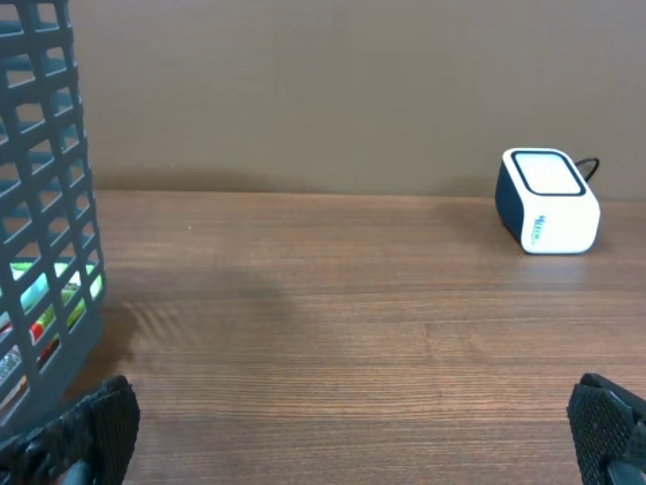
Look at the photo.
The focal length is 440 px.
I need the actual distance from the scanner at pixel (547, 202) to the basket wall at pixel (6, 202), not the on-screen one. Report lengths in mm.
466 mm
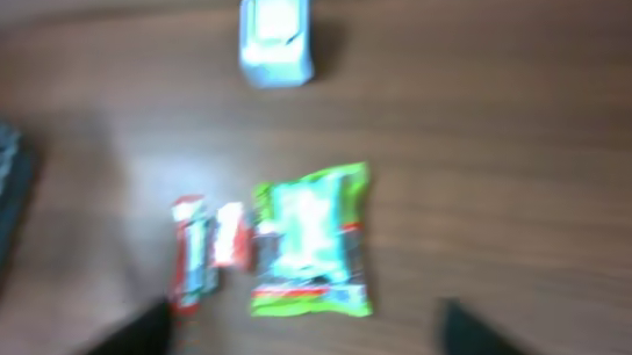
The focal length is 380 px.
I need the actual distance from the surface at (601, 156) to the green bag at pixel (311, 241), not the on-screen one. Report lengths in mm.
341 mm
